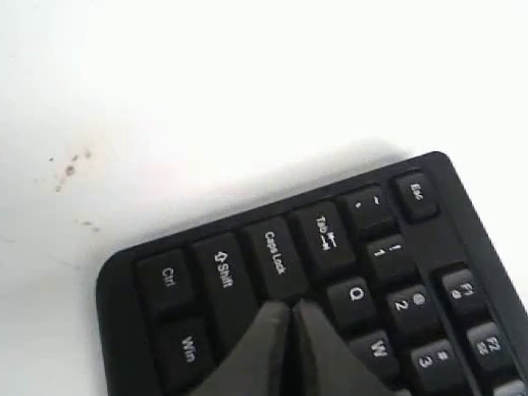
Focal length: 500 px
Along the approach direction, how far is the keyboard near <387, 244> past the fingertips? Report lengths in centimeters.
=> 6.3
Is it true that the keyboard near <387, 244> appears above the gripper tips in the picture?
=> yes
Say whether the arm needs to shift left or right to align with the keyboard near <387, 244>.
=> right
